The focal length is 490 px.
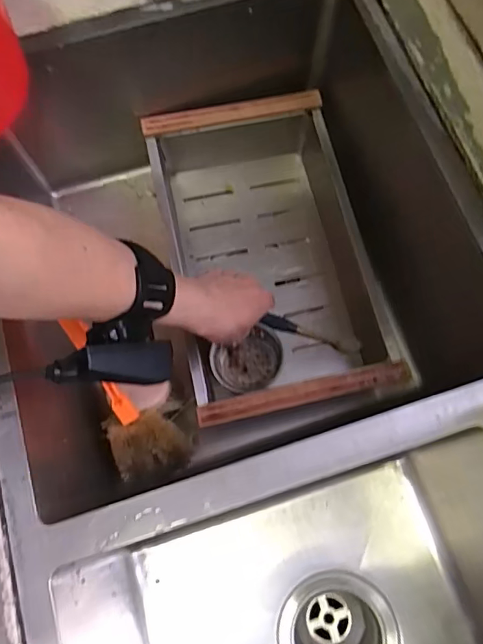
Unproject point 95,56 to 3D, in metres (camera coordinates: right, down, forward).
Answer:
(-0.135, -0.245, 0.457)

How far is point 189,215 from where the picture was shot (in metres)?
0.596

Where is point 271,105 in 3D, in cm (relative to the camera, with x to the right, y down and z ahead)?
(3.4, -24.2, 55.4)

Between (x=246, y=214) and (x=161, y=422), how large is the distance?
0.898 ft

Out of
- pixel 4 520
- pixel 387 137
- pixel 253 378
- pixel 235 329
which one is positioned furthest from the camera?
pixel 387 137

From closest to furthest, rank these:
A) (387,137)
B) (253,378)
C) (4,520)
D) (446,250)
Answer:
(4,520), (253,378), (387,137), (446,250)

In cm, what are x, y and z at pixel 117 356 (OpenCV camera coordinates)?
(-8.3, 2.3, 33.2)

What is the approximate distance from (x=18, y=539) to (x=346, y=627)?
0.373 m

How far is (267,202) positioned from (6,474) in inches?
16.30

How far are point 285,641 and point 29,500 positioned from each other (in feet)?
0.936

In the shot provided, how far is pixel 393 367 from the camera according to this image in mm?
465

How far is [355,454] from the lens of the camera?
33.5cm

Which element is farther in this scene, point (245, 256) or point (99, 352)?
point (245, 256)

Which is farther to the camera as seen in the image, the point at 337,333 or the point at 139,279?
the point at 337,333

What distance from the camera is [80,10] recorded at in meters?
0.448

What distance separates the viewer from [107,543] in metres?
0.320

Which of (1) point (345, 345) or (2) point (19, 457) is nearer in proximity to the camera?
(2) point (19, 457)

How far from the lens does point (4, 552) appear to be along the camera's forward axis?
31.5 cm

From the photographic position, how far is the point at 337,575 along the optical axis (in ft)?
1.572

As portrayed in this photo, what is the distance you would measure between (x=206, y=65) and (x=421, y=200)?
16.02 inches

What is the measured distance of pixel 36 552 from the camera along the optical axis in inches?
12.44

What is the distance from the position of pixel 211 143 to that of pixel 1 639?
49.7cm

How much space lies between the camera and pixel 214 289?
1.378 feet
